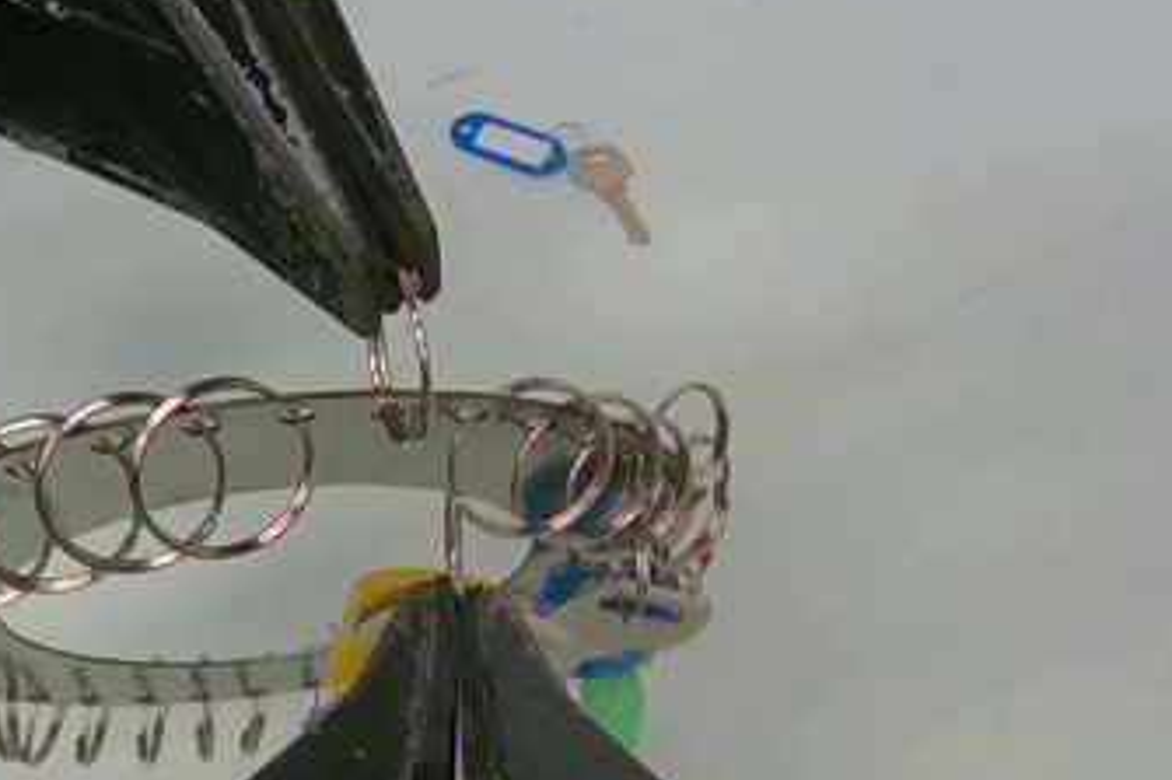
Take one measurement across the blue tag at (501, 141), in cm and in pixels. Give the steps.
Real size ≈ 4.9 cm
Endpoints: (452, 125), (565, 163)
Size in pixels = √((565 - 452)² + (163 - 125)²) = 119 px
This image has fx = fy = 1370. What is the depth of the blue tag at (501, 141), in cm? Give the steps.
Distance = focal length × real size / size in pixels = 1370 × 4.9 / 119 = 56.4 cm
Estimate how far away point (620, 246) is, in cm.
52.8
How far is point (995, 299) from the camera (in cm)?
52.6
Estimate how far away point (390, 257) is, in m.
0.160
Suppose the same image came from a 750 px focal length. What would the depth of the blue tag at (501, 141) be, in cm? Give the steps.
Distance = focal length × real size / size in pixels = 750 × 4.9 / 119 = 30.9 cm
